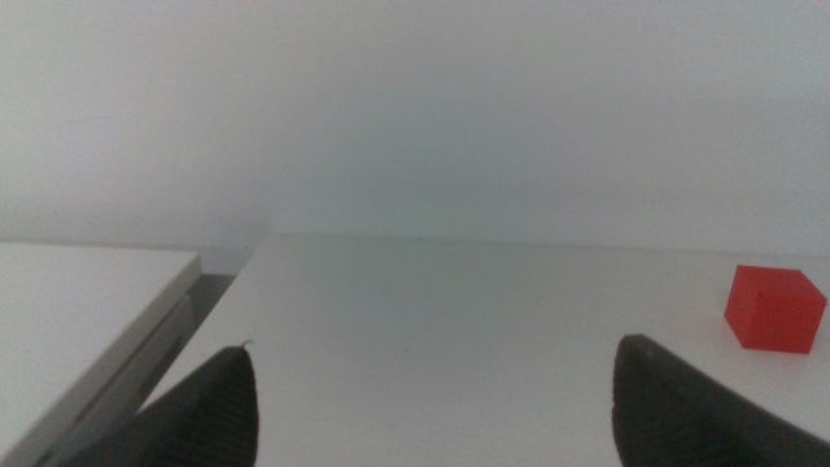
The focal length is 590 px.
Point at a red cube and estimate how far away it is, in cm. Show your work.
Pixel: (774, 309)
Opposite edges: (771, 350), (779, 269)
Apparent size = √((779 - 771)² + (350 - 269)²) = 81 px
Real size ≈ 7.0 cm
Depth = focal length × real size / apparent size = 590 × 7.0 / 81 = 51.0 cm
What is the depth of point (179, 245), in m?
0.687
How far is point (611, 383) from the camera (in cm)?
44.4
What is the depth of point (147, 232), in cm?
68.2
